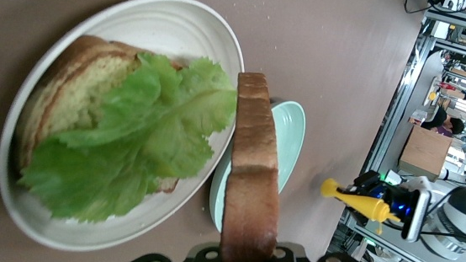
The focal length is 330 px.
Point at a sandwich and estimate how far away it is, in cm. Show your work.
Position in the image: (116, 123)
Opposite edges: (20, 116), (212, 154)
Size in pixels = sqrt((212 - 20)^2 + (154 - 116)^2) = 196 px
Actual size ≈ 12.8 cm
Depth = focal length * actual size / size in pixels = 330 * 12.8 / 196 = 21.6 cm
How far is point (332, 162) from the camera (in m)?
0.901
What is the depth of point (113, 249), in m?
0.300
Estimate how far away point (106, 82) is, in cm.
20.1
